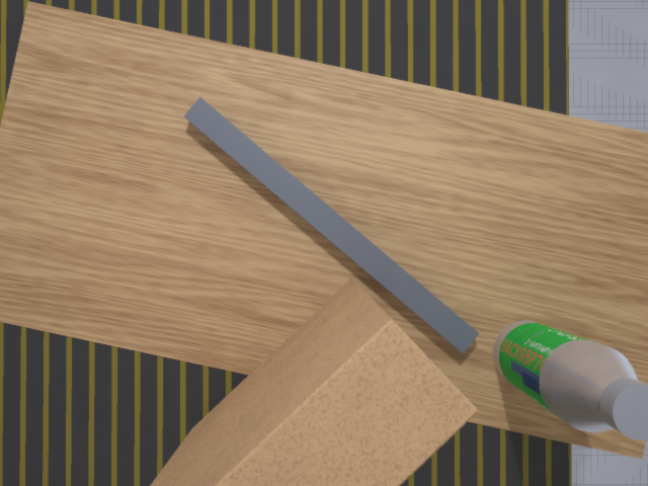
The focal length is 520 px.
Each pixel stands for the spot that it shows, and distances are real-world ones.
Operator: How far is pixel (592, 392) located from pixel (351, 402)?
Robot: about 192 millimeters
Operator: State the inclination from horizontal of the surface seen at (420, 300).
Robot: about 0°
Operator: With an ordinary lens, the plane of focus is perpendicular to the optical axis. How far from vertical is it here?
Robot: about 89°
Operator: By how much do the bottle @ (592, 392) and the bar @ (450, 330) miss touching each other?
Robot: about 20 millimeters
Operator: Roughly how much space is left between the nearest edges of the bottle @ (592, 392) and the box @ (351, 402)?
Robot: about 92 millimeters
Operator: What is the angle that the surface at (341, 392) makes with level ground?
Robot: about 0°
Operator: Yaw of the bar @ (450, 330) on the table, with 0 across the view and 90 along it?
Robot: about 40°
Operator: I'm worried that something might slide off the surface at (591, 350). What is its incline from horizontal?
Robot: about 65°
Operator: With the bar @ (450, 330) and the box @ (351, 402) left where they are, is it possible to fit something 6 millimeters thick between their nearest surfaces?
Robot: yes
